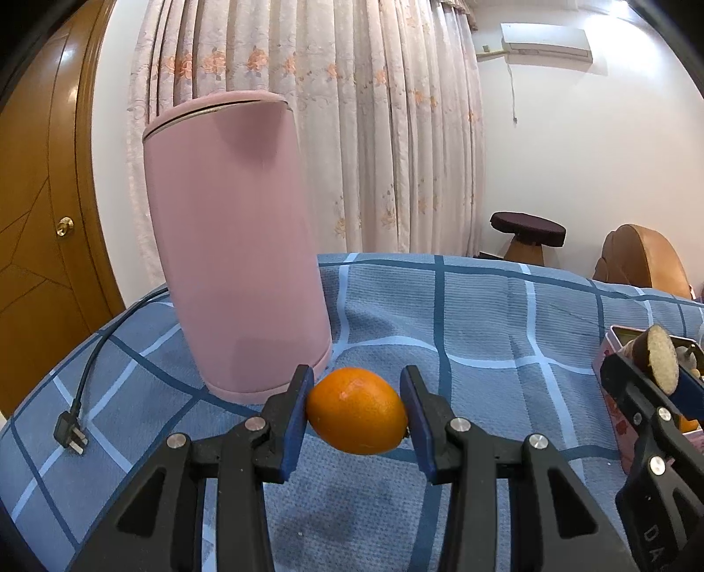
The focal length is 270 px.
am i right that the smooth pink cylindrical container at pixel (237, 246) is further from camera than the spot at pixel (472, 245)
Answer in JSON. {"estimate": false}
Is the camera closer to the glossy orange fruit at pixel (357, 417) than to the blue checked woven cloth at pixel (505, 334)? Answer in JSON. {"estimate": true}
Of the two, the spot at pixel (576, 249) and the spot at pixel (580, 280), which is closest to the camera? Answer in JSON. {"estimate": "spot at pixel (580, 280)"}
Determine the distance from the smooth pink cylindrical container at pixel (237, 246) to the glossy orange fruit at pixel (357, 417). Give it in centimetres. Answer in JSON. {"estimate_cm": 12.3}
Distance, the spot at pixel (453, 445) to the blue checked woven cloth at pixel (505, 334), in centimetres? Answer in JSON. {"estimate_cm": 21.3}
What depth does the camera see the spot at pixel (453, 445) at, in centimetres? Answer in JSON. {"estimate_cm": 7.0}
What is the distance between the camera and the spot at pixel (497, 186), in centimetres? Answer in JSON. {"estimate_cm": 208.6}
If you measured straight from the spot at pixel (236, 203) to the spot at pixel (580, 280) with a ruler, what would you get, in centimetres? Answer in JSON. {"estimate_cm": 36.5}
